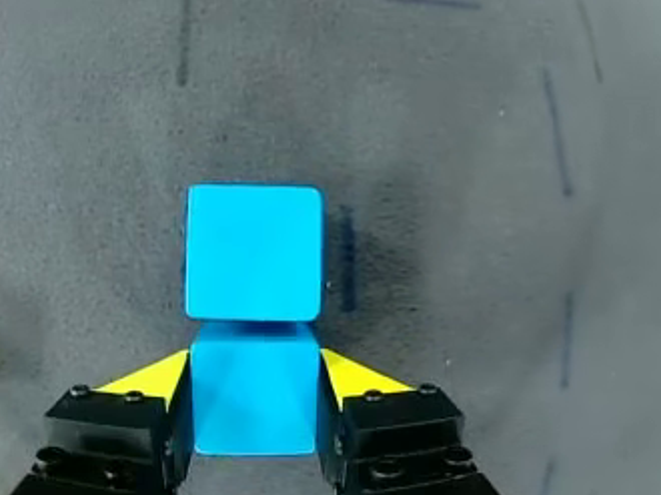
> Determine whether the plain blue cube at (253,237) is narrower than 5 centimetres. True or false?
True
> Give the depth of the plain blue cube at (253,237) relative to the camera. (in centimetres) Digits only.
9.1
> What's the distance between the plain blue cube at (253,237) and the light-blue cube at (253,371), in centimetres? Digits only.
3.0
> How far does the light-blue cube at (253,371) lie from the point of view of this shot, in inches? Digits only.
3.5
